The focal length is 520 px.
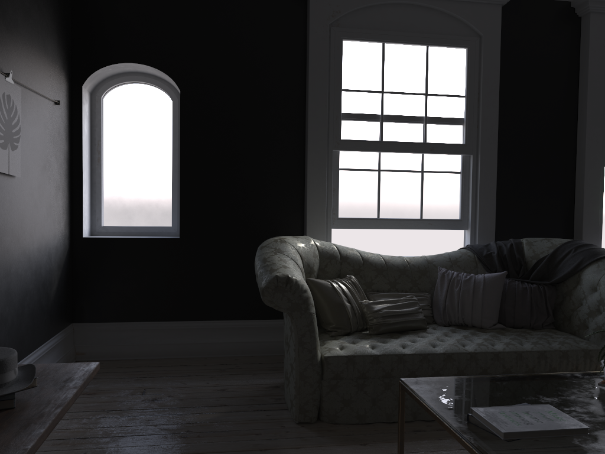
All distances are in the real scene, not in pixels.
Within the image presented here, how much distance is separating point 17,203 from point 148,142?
5.90 feet

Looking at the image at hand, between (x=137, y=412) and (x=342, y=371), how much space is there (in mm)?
1362

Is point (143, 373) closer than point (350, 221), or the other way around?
point (143, 373)

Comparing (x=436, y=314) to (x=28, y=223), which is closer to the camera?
(x=28, y=223)

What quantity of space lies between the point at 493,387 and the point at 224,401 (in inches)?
78.7

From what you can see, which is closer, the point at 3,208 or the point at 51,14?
the point at 3,208

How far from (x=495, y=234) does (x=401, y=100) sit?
1.63 m

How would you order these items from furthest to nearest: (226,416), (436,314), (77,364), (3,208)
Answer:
(436,314) > (226,416) > (3,208) > (77,364)

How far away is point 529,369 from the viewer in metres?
3.48

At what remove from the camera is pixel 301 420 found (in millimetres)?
3255

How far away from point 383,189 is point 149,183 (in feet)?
7.27

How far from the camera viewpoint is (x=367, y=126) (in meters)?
4.86

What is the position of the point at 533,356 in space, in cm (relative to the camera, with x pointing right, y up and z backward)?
(154, -79, -349)

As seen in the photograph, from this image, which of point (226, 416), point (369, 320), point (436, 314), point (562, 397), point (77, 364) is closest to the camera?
point (77, 364)

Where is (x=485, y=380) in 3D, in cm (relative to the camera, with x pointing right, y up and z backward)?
(82, -65, -236)

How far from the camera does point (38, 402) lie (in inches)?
63.4

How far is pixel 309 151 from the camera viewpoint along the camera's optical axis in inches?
186

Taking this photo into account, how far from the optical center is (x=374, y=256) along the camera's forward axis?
14.5ft

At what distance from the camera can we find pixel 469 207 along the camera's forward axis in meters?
5.06

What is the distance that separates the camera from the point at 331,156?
15.7 ft

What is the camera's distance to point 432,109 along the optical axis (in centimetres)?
495

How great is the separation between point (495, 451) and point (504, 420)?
149 millimetres

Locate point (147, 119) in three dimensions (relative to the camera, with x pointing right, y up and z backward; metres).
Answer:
(-1.47, 1.12, -4.95)
